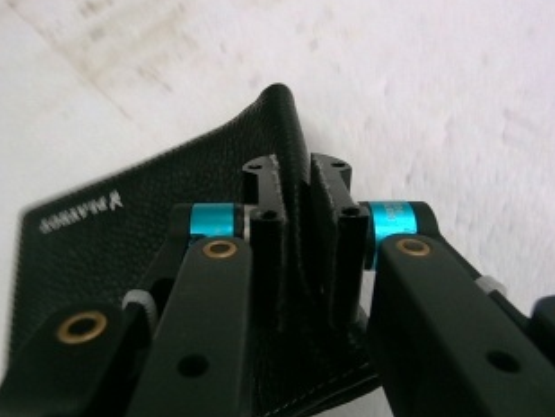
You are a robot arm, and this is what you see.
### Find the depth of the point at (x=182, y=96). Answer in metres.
Maybe 0.176 m.

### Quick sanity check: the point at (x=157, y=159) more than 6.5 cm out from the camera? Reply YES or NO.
YES

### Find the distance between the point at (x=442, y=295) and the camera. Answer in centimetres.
It's about 6.3 cm away.

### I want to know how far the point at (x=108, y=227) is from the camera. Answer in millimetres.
I'd estimate 141 mm.

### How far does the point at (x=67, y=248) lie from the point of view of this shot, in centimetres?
The point at (x=67, y=248) sits about 13.9 cm away.

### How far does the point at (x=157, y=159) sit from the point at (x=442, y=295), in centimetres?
Around 12.3 cm, point to point.

